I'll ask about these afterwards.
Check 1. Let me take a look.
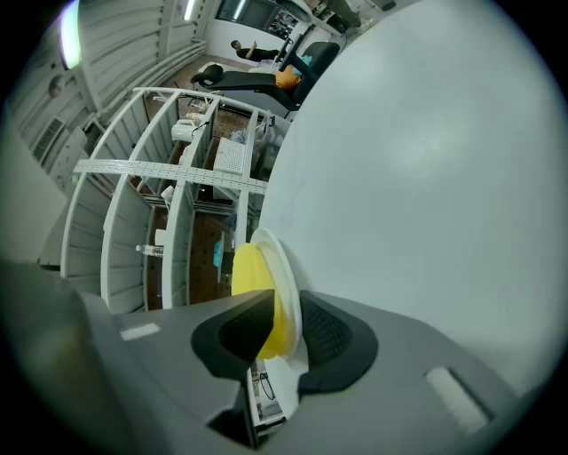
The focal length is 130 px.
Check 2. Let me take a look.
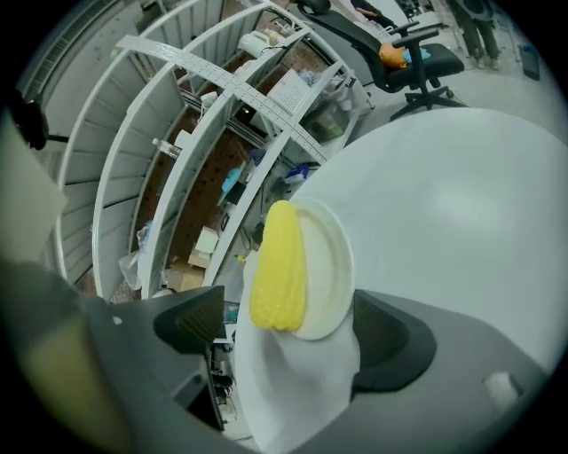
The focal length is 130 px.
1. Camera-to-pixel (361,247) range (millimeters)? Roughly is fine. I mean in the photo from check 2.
Maybe 103 mm.
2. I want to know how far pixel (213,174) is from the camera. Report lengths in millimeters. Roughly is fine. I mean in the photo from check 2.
That's 1160 mm.
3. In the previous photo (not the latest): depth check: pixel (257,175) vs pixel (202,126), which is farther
I'd go with pixel (257,175).
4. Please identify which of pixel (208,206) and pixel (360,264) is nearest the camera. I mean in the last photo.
Pixel (360,264) is nearer the lens.
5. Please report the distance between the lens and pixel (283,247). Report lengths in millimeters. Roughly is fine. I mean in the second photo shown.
That's 123 mm.
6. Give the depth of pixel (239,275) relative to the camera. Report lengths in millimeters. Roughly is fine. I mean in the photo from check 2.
Looks like 1335 mm.
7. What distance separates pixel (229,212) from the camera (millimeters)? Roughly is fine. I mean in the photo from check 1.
It's about 1330 mm away.
